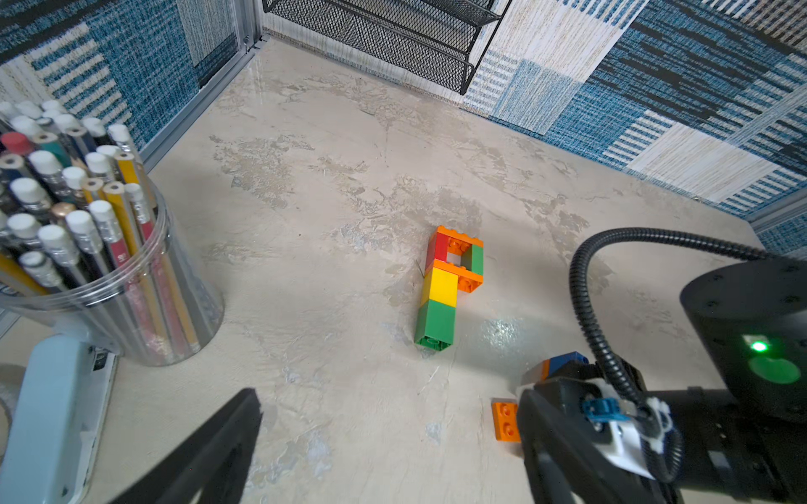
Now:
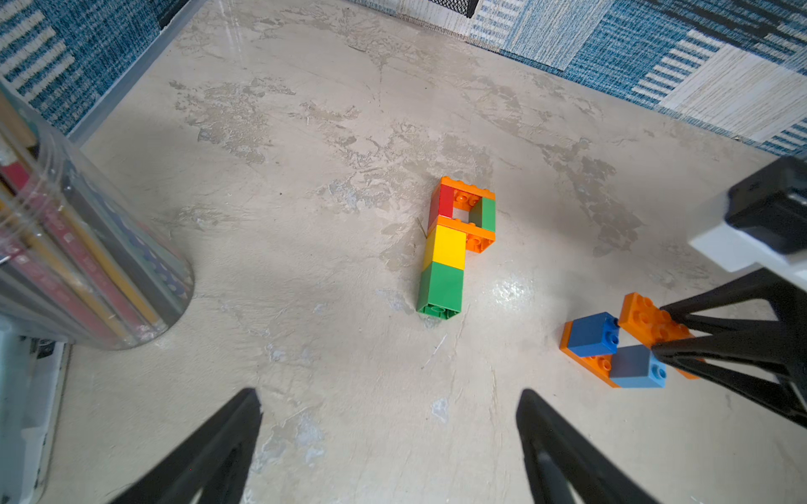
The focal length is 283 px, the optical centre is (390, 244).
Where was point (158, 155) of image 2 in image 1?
[197, 198]
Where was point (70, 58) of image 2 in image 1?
[129, 114]
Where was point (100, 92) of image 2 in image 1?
[146, 140]
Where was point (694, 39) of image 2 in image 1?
[650, 117]
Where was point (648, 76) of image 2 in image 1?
[615, 143]
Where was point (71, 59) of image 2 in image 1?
[129, 115]
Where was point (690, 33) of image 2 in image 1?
[646, 112]
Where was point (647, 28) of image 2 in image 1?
[611, 106]
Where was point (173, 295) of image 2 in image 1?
[209, 320]
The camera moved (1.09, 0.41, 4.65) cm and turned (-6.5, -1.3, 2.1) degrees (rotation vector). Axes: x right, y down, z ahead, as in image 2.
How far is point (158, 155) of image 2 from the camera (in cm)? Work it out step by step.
In image 1: (197, 198)
Lens distortion: small
Without the rotation = (197, 198) rotated by (6.5, 1.3, -2.1) degrees = (200, 172)
Parallax in x = 200 - 158 = 42 px
Pixels from centre = 200 - 390 = -190 px
Depth = (focal length * move right - pixels from centre * move ahead) / parallax = (283 * 1.09 - (-190) * 4.65) / 42 = (308.47 - (-883.5)) / 42 = 1191.97 / 42 = 28.4 cm
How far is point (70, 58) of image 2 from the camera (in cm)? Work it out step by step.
In image 1: (129, 114)
Lens distortion: small, but non-square pixels can throw off triangulation
Estimated depth ≈ 29.2 cm
